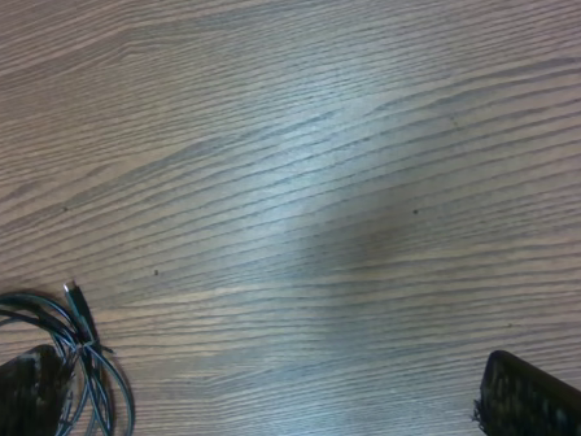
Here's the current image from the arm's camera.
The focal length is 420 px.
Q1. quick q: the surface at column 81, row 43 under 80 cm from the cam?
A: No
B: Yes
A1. B: Yes

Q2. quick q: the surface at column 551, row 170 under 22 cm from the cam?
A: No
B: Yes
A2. A: No

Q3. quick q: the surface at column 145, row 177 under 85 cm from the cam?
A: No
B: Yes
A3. B: Yes

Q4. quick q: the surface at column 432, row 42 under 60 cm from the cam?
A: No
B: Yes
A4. B: Yes

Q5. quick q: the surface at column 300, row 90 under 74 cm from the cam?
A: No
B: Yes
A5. B: Yes

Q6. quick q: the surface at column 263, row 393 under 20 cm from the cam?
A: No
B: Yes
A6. A: No

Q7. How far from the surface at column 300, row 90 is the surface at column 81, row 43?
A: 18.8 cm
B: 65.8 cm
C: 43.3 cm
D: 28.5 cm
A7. A: 18.8 cm

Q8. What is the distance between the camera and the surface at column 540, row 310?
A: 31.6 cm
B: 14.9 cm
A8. A: 31.6 cm

